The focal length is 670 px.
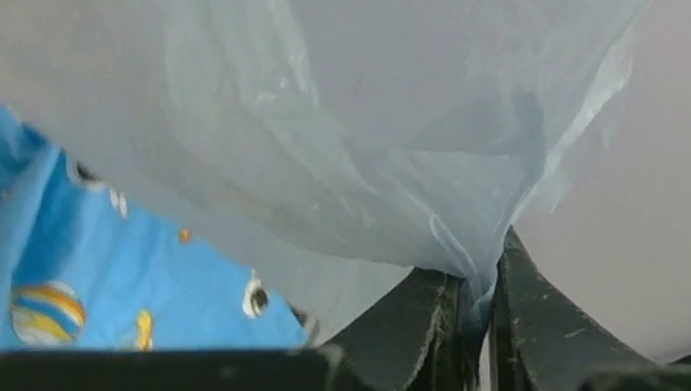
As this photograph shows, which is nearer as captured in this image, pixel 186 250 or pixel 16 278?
pixel 16 278

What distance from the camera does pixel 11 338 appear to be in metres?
0.419

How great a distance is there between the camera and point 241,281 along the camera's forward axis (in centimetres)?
63.3

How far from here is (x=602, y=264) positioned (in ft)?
2.250

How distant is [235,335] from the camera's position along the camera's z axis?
612 mm

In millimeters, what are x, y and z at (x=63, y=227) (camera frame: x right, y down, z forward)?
(-174, 19, 461)

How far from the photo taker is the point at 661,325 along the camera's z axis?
0.725 metres

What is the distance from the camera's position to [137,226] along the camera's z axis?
0.537 metres

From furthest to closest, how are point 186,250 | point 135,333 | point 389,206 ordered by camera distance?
point 186,250, point 135,333, point 389,206

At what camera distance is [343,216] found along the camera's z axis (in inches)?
5.95

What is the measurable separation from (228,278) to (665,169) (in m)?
0.419

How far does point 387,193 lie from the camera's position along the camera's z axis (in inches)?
5.55

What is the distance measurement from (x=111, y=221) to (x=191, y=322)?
0.118 meters

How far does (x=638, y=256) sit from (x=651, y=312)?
9.0 cm

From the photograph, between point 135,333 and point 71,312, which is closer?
point 71,312

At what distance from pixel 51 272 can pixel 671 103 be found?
0.499 meters

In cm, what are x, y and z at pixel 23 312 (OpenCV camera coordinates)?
(-18.5, 6.7, 43.5)
